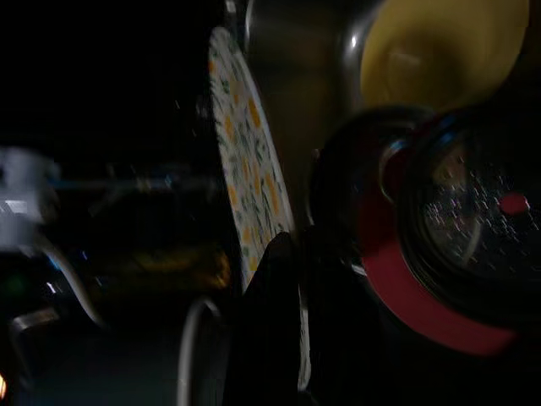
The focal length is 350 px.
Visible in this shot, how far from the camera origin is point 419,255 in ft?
0.857

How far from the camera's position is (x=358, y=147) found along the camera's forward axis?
1.141ft

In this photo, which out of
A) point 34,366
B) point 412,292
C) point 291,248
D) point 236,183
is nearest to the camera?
point 291,248

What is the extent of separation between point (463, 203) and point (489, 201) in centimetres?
1.7

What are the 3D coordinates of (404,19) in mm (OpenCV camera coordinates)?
(164, -221, 416)

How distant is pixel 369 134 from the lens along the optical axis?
0.338 m

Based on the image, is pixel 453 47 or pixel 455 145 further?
pixel 453 47

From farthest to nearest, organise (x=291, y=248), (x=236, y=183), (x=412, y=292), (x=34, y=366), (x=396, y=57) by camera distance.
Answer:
(x=396, y=57)
(x=34, y=366)
(x=412, y=292)
(x=236, y=183)
(x=291, y=248)

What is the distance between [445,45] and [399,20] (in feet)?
0.255

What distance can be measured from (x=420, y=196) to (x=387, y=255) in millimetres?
57

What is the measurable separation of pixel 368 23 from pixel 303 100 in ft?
0.442

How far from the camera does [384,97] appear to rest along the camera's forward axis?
0.454m

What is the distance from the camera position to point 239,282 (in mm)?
469

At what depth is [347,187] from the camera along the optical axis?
35.6 cm

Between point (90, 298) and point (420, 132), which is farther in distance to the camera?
point (90, 298)

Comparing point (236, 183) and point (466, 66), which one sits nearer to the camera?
point (236, 183)

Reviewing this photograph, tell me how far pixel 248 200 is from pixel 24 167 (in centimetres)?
19.0

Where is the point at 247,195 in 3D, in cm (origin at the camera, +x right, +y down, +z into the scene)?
(-1.5, -0.3, 21.1)

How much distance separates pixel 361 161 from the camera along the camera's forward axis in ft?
1.139

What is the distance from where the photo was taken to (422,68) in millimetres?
408

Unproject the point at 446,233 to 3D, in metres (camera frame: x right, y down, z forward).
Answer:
(0.132, 0.025, 0.255)

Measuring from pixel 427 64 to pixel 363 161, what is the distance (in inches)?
6.40

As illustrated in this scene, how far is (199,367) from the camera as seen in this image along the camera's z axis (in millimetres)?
390
